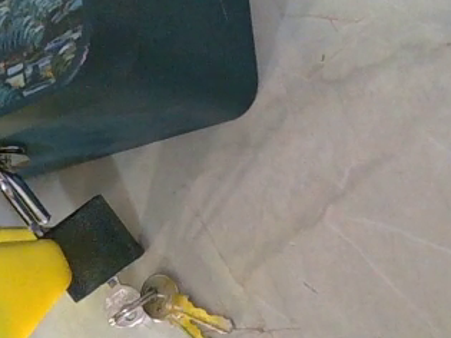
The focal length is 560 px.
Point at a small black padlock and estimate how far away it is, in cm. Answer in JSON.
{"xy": [98, 242], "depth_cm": 20.6}
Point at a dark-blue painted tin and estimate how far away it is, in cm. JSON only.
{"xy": [16, 13], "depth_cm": 14.1}
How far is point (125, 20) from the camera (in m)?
0.134
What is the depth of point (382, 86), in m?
0.161
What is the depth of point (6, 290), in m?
0.156
